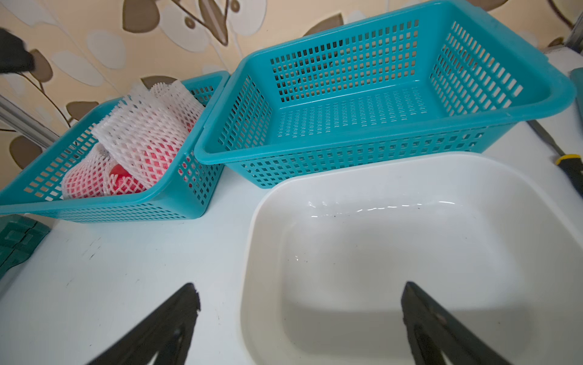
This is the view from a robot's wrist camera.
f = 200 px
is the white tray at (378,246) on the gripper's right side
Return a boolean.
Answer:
True
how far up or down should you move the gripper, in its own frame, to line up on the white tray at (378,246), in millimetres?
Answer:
72 down
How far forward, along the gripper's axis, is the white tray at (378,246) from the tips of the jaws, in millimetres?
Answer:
107
